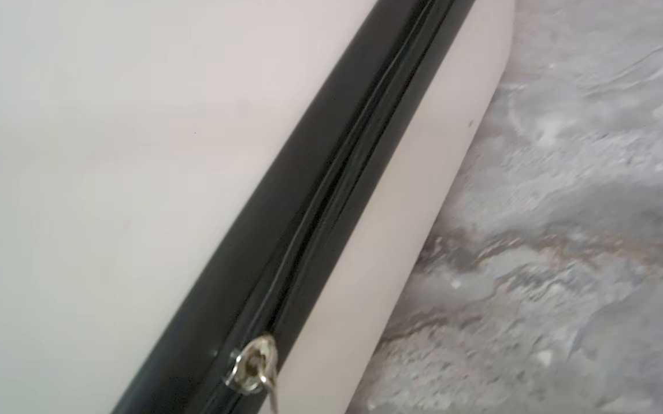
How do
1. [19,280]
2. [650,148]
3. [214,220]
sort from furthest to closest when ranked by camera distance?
[650,148] → [214,220] → [19,280]

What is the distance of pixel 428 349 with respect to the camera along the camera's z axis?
0.19 m

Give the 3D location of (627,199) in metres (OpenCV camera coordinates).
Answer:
(0.128, -0.002, 0.194)

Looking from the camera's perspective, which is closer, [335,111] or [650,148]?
[335,111]

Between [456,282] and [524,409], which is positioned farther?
[456,282]

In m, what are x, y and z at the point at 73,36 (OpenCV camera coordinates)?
(-0.045, -0.028, 0.064)

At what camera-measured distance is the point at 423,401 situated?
0.18m

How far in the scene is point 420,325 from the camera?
7.87 inches

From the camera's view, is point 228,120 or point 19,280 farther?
point 228,120

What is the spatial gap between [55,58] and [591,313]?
0.659 ft

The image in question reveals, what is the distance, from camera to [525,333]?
0.18 m

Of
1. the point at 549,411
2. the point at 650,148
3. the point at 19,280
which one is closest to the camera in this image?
the point at 19,280

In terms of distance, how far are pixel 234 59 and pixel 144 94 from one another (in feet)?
0.07

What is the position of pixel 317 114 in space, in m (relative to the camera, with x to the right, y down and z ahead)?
(-0.004, -0.020, 0.093)

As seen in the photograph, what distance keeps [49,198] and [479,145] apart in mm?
225

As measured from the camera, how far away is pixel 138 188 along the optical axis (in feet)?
0.23

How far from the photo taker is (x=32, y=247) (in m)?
0.06

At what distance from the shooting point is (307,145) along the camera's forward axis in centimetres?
9.0

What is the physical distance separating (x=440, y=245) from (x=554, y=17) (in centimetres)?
15.5

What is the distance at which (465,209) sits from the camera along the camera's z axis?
0.733 ft

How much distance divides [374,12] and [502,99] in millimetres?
170

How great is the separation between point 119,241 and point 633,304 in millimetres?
192

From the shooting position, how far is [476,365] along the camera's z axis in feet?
0.59
